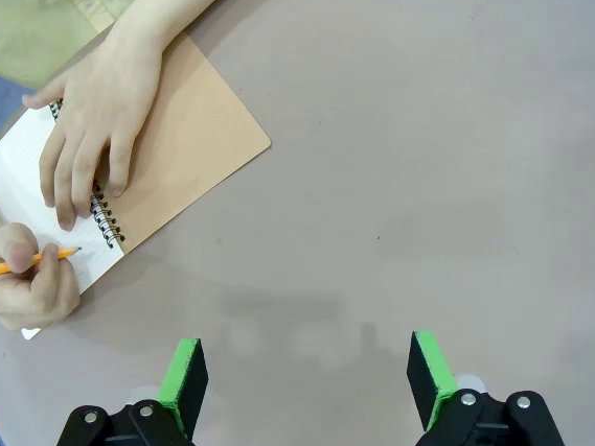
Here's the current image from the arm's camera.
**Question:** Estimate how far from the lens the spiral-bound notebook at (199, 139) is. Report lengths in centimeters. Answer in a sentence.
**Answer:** The distance between the camera and the spiral-bound notebook at (199, 139) comes out to 27.6 centimetres.

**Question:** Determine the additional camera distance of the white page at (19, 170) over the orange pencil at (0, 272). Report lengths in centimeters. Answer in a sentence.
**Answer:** Depth-wise, the white page at (19, 170) exceeds the orange pencil at (0, 272) by 8.5 centimetres.

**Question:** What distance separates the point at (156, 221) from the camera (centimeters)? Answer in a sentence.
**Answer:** Along the camera's viewing axis, the point at (156, 221) is 26.9 centimetres out.

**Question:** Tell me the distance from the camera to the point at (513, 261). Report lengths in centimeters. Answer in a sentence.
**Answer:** The z-distance from the camera to the point at (513, 261) is 23.1 centimetres.

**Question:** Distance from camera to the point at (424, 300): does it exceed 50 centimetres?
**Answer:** no

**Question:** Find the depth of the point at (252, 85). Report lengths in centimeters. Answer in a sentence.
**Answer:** In camera coordinates, the point at (252, 85) has a depth of 27.7 centimetres.

